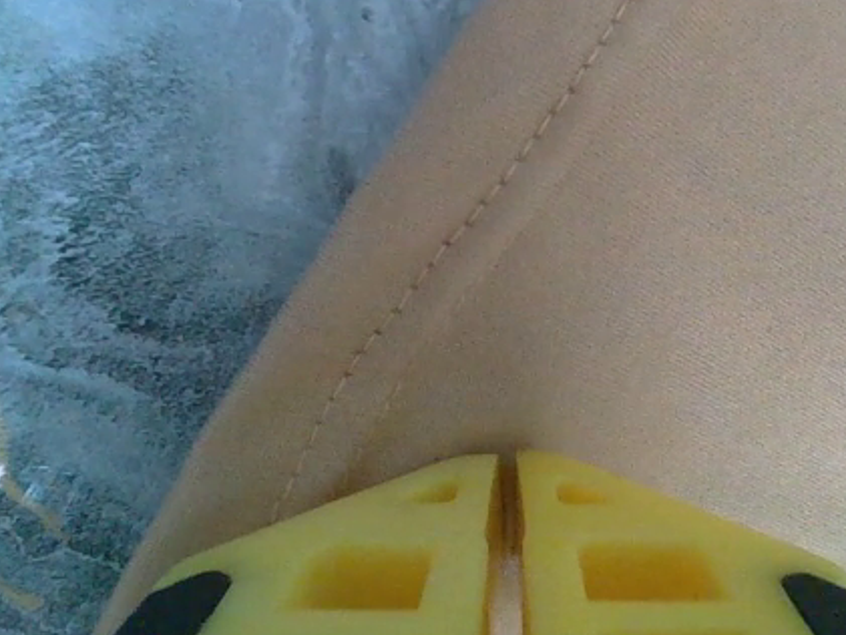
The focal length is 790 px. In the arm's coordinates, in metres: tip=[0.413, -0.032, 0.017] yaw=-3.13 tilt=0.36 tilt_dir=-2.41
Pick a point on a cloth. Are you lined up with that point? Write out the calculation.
Cloth: pixel (744, 224)
Where the gripper would land: (503, 496)
Offset right in the picture ≈ 0.028 m
Offset up in the picture ≈ 0.032 m
Picture right, in the arm's axes = (cos(yaw), sin(yaw)) = (cos(-3.13), sin(-3.13)) = (-1.000, -0.012)
Picture up, in the arm's axes = (-sin(yaw), cos(yaw)) = (0.012, -1.000)
Move = offset right × picture right + offset up × picture up = 0.028 × (-1.000, -0.012) + 0.032 × (0.012, -1.000) = (-0.028, -0.032) m
New position = tip + move = (0.413, -0.032) + (-0.028, -0.032) = (0.385, -0.064) m
Distance to move = √((-0.028)² + (-0.032)²) = 0.043 m
Lined up (within 0.02 m)? 0.043 ≥ 0.02, so no
